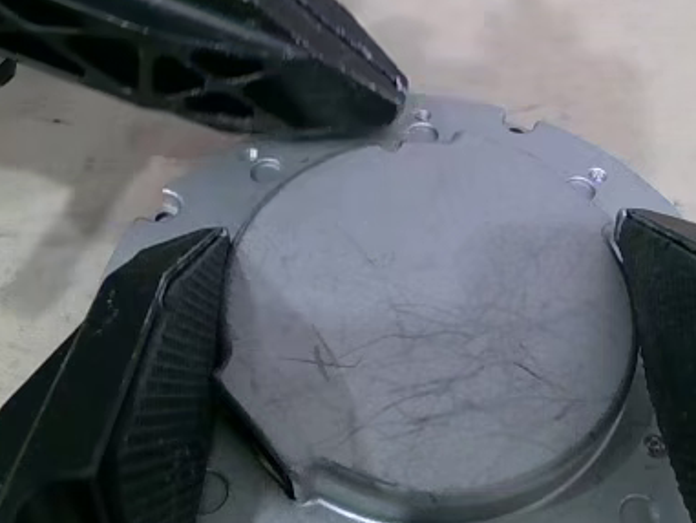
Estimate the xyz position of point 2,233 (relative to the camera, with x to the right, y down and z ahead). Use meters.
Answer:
(-0.079, -0.007, 0.165)

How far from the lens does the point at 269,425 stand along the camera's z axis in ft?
0.29

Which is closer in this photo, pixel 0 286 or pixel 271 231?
pixel 271 231

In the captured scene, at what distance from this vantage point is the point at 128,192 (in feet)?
0.56

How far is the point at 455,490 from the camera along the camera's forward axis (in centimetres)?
8.4

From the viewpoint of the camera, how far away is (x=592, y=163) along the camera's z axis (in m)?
0.12

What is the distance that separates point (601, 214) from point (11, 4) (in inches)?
3.69

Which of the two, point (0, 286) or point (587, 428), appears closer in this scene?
point (587, 428)

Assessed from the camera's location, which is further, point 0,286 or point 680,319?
point 0,286

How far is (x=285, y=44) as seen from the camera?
0.10m

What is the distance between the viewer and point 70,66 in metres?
0.11

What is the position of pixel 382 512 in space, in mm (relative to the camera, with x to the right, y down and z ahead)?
(4, 29, 86)

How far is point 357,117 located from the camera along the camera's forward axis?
119mm

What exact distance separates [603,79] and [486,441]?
5.17 inches

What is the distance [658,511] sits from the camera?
0.09 m

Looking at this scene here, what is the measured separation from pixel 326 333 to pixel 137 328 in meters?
0.03

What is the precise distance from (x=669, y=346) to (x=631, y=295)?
14 millimetres

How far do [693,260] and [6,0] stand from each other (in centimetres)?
10.0

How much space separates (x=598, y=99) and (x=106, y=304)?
14.7cm

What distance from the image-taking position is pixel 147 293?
7.7 centimetres

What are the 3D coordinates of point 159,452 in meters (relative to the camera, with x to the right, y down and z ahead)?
(-0.018, 0.018, 0.072)
